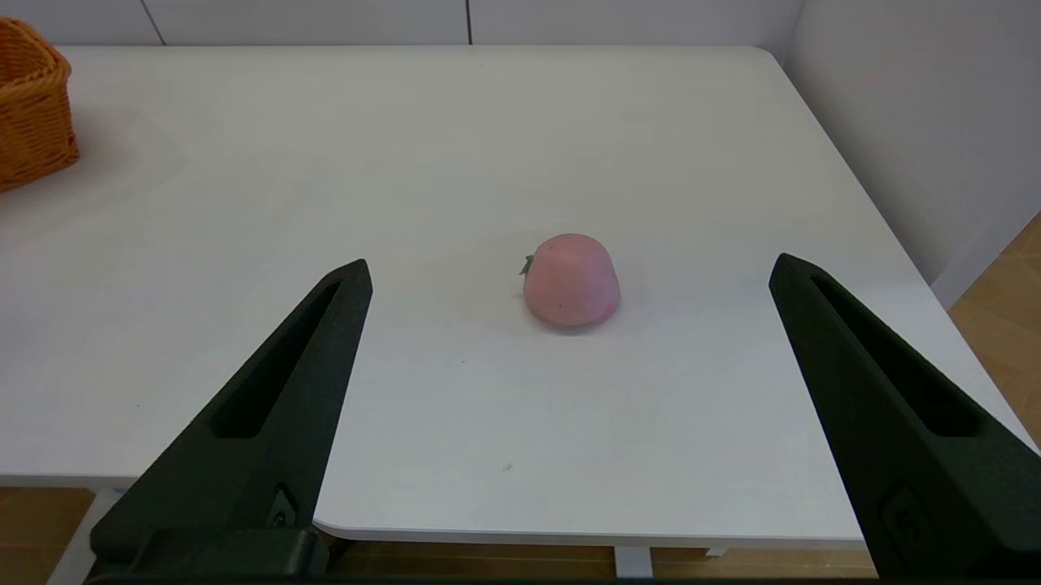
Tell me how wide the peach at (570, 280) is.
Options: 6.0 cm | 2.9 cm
6.0 cm
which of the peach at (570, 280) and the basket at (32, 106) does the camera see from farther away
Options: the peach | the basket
the basket
